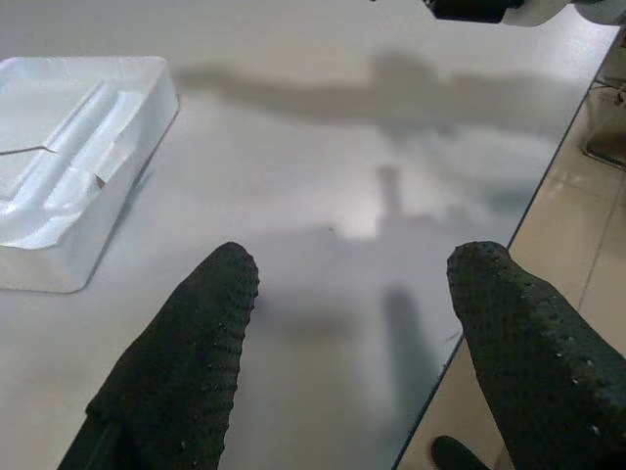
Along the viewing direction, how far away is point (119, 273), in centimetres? Point (119, 273) sits about 15.9 centimetres away.
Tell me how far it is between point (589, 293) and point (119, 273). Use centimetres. ~97.7 centimetres
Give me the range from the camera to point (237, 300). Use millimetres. Somewhere near 80 millimetres.
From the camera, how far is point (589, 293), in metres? Around 0.853 metres.
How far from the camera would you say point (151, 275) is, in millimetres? 159 millimetres from the camera.
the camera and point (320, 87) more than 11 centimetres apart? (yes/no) Yes.
